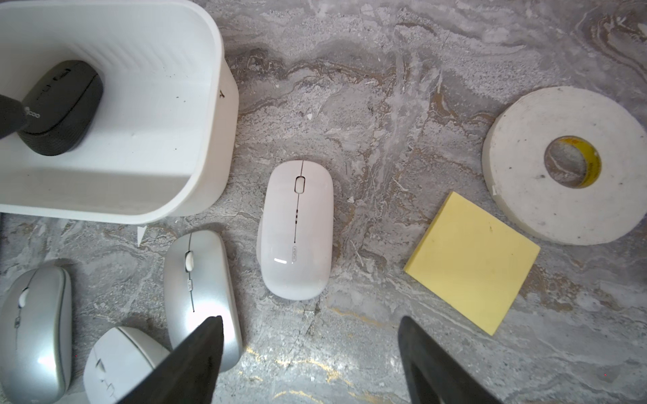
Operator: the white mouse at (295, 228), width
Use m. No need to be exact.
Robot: 0.06 m
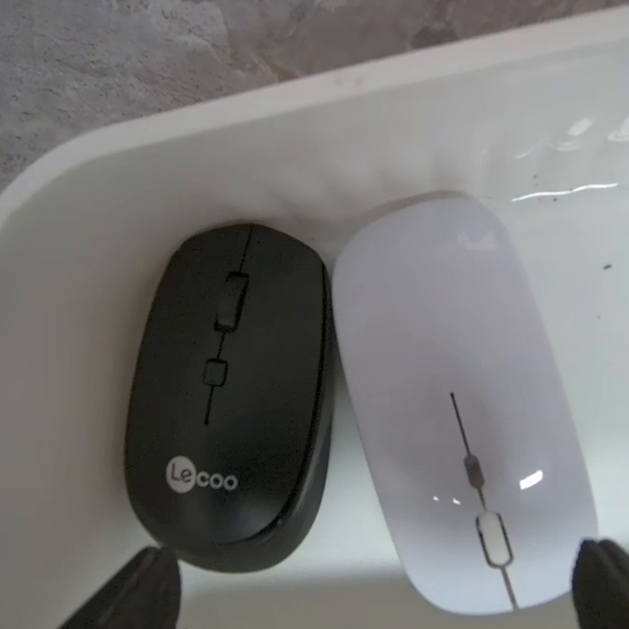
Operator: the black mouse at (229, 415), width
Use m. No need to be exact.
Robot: 0.06 m
